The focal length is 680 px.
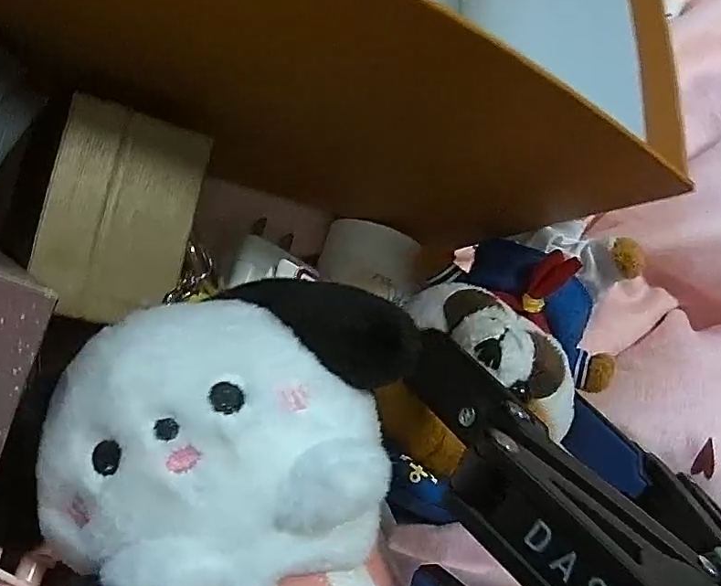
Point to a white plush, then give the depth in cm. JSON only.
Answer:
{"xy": [229, 467], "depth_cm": 12.5}

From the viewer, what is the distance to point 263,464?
0.415 feet

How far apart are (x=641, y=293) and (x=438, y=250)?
0.11m

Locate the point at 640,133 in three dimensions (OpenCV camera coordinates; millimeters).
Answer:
(93, -56, 210)

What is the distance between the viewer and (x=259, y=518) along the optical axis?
0.12m

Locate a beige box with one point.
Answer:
(121, 191)

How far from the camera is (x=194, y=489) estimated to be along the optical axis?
123 millimetres

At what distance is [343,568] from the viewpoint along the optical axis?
5.08 inches

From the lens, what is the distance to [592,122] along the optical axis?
175 mm

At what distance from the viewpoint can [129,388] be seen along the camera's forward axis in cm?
12.8

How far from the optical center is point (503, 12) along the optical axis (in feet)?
0.93

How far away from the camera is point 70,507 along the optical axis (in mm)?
125

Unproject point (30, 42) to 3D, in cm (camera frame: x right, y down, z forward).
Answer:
(-8.1, -6.8, 15.3)

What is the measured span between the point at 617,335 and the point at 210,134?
192 millimetres

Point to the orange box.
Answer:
(267, 37)
